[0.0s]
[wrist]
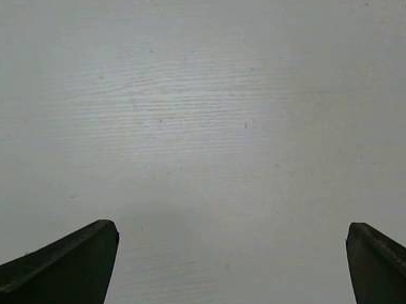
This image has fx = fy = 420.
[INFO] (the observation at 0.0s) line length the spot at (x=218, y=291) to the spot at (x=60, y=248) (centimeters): 33.8
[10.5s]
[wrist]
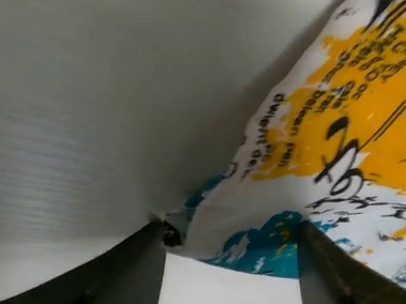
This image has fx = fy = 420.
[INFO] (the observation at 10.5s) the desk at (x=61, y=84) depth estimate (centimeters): 10.1
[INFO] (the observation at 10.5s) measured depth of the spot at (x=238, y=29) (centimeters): 9.5
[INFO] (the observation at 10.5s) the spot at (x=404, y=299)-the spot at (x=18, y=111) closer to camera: spot at (x=404, y=299)
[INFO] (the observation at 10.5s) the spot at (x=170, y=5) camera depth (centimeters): 8.9
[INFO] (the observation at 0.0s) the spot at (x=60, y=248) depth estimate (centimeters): 11.8
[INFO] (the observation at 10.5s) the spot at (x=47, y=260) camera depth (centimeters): 16.9
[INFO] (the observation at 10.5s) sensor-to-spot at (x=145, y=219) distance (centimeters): 15.4
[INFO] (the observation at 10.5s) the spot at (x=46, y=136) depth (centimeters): 11.4
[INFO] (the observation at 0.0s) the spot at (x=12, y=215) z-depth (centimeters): 41.8
